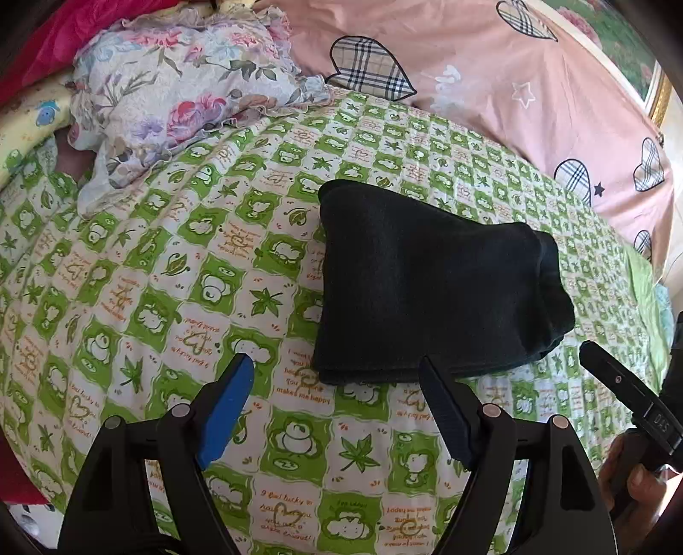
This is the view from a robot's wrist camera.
camera range to point x=497, y=354:
6.1 inches
point x=320, y=296 depth beyond point x=216, y=450:
5.6 inches
depth to point x=362, y=391:
6.7 inches
point x=216, y=450 to point x=215, y=115 straight line:
15.2 inches
spatial distance point x=226, y=74 to point x=362, y=391:
16.7 inches
point x=226, y=74 depth value:
10.2 inches
camera range to point x=215, y=115:
11.1 inches
point x=431, y=185 depth from viewpoint:
12.8 inches
